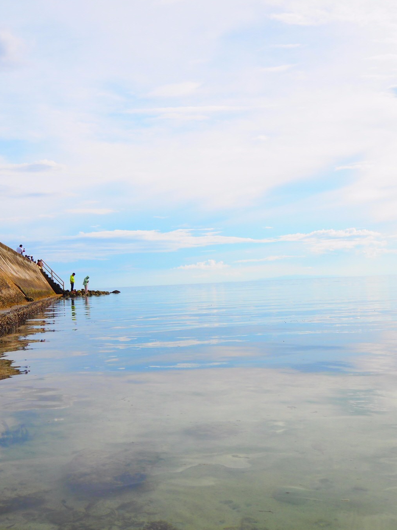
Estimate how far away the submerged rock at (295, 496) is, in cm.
294.9
